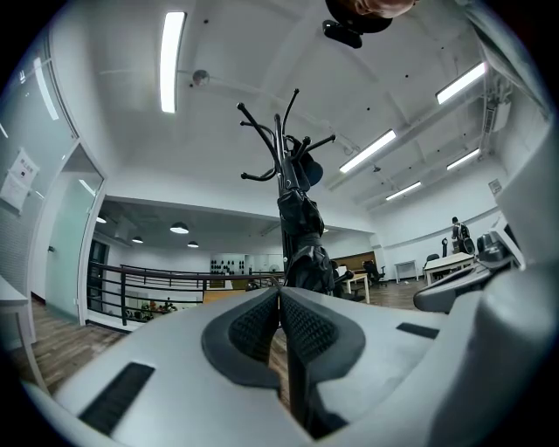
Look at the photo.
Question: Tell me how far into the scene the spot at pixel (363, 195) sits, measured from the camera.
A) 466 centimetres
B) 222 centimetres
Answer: A)

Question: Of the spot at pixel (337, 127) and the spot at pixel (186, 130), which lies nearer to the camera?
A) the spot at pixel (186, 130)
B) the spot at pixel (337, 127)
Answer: A)

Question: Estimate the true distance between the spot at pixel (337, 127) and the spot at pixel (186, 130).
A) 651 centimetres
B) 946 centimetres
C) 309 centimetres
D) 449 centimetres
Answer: C)

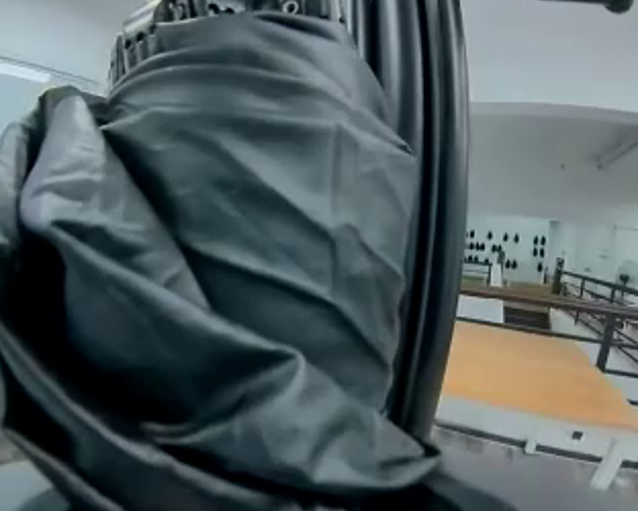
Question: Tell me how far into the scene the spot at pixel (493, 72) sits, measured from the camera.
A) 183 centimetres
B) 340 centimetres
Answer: A)

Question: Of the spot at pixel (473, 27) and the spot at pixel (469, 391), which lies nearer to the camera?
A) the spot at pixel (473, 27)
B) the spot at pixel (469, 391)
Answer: B)

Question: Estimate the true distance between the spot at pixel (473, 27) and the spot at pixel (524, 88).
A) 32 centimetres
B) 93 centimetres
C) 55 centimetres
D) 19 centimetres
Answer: C)

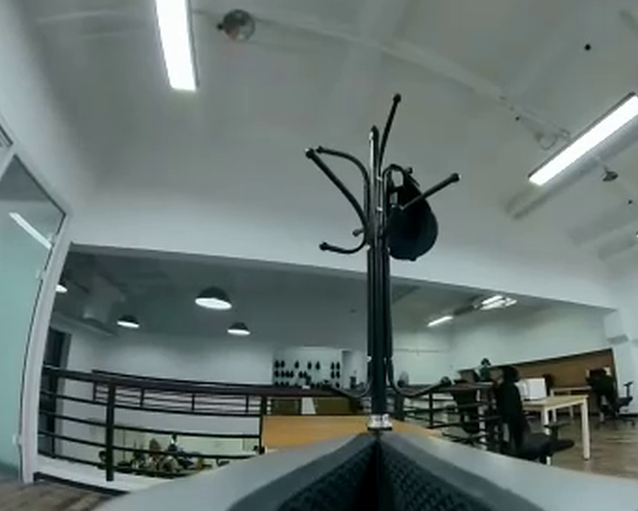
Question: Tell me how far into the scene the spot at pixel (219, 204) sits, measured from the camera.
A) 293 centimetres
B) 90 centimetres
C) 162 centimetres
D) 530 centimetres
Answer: A)

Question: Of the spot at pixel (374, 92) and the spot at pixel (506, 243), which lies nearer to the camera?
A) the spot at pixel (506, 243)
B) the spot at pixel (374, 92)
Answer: B)

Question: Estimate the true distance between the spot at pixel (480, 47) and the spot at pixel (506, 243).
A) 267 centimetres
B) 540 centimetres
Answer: A)

